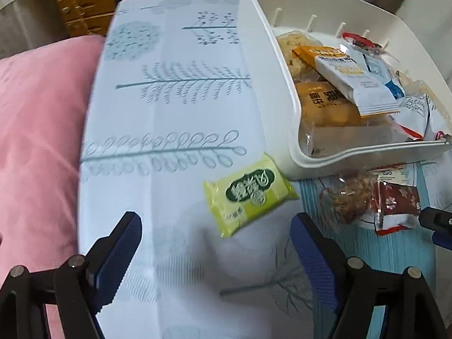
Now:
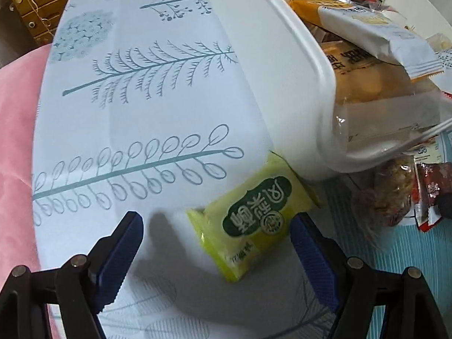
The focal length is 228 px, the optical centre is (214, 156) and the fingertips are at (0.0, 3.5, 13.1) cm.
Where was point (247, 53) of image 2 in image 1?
[258, 82]
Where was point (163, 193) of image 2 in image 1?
[188, 170]
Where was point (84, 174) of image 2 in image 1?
[130, 149]
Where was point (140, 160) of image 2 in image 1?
[174, 146]
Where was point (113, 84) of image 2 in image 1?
[158, 88]
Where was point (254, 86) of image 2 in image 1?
[260, 107]
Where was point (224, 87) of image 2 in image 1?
[239, 104]
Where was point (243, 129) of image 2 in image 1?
[248, 135]
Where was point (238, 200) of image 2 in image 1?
[238, 179]
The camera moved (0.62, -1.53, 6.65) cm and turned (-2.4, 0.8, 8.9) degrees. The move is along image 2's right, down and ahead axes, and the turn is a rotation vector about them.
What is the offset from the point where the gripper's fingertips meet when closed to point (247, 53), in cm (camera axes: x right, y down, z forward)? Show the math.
Match in image 1: (258, 82)
Lens distortion: too large to triangulate
Depth by eye ≈ 14.7 cm
Right of the camera ≈ 2.3 cm
Down from the camera ≈ -7.2 cm
Offset = (right, down, depth) - fingertips = (2.3, -7.2, 14.7) - (0.0, 3.5, 13.1) = (2.3, -10.7, 1.6) cm
Would the fingertips close on that exact spot? no
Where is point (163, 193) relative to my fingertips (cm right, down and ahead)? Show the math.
Match in image 1: (188, 170)
Lens distortion: small
Without the rotation = (188, 170) rotated by (2.4, -0.8, -8.9) degrees = (187, 165)
Disparity in y = 165 - 193 = -28 px
Pixels from centre = 165 - 156 = 9 px
Depth = (focal length × move down - pixels from centre × move ahead) / disparity = (228 × (-1.53) - 9 × 6.65) / (-28) = (-348.84 - 59.85) / (-28) = -408.69 / (-28) = 14.6 cm
Right of the camera = (x - centre x) × depth / focal length = (163 - 214) × 14.6 / 228 = -3.3 cm
Down from the camera = (y - centre y) × depth / focal length = (193 - 156) × 14.6 / 228 = 2.4 cm
Offset = (right, down, depth) - fingertips = (-3.3, 2.4, 14.6) - (0.0, 3.5, 13.1) = (-3.3, -1.1, 1.5) cm
Would the fingertips close on that exact spot? no
